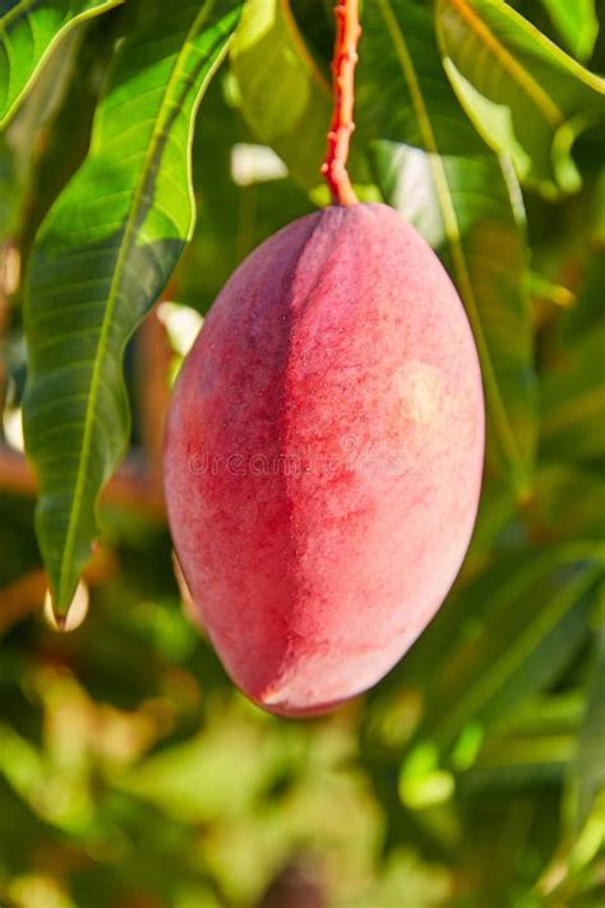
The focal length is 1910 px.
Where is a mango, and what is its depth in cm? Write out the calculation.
Location: (326, 457)
Opposite edges: (291, 714), (356, 204)
Span in the image = sqrt((356 - 291)^2 + (714 - 204)^2) = 514 px
Physical span ≈ 13.0 cm
Depth = focal length * physical span / span in the image = 1910 * 13.0 / 514 = 48.3 cm
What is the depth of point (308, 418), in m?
0.470
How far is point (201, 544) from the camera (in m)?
0.492
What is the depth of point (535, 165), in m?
0.600
